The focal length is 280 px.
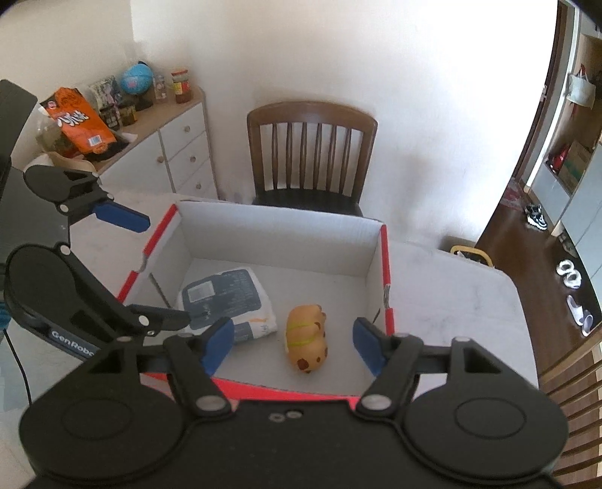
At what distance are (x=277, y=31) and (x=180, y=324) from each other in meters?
0.99

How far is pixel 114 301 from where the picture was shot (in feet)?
0.42

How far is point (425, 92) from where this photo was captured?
30.08 inches

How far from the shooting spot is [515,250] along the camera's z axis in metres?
1.54

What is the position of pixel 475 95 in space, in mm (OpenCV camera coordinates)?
(626, -562, 700)

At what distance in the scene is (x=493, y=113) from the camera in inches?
28.31

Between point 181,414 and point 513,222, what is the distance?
249.0 cm

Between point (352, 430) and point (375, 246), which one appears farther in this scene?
point (375, 246)

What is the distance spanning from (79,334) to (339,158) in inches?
40.97

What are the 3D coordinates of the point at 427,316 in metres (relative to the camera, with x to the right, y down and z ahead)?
(0.191, 0.086, 0.365)

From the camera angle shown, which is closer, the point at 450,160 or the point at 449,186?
the point at 450,160

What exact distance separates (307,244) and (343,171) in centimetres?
75.4

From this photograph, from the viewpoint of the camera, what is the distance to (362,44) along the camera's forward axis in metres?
0.71

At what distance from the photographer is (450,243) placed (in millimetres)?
1208

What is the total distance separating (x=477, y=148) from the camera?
841 mm

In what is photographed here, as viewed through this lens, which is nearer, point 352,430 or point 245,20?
point 352,430

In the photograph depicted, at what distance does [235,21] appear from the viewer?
717mm

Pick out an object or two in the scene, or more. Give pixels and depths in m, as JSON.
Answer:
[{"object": "squishy hamster toy", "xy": [305, 340], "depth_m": 0.298}]
